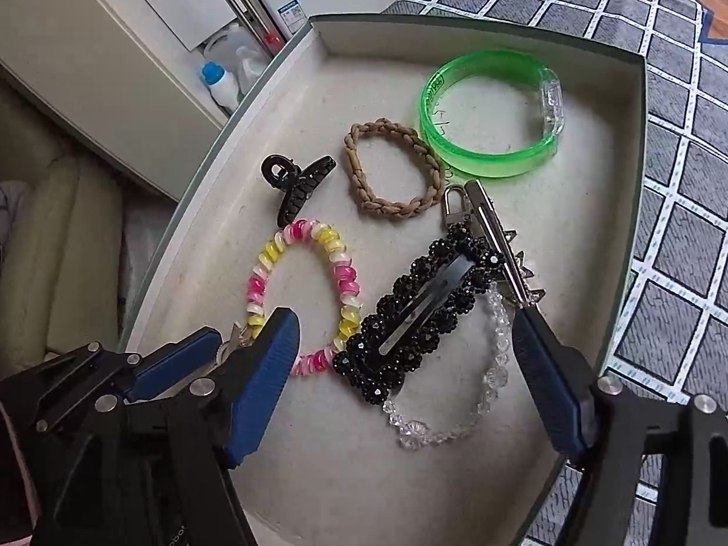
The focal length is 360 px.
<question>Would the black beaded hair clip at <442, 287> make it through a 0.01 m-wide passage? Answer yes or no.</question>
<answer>No.</answer>
